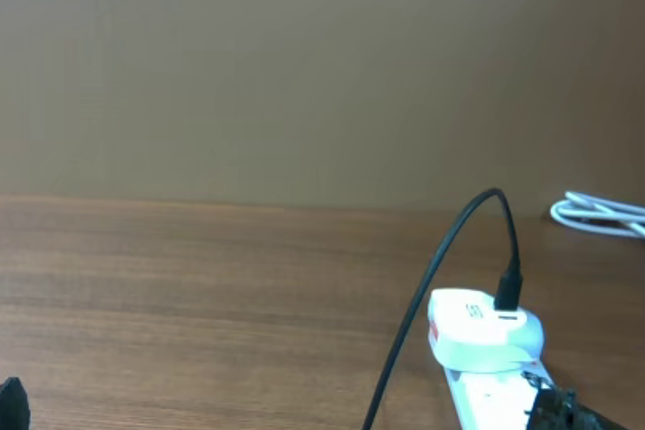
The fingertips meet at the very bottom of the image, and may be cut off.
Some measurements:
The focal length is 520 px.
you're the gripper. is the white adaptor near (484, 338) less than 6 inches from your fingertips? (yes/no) No
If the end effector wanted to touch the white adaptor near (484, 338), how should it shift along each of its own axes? Right by 5.1 inches, down by 5.2 inches, forward by 7.8 inches
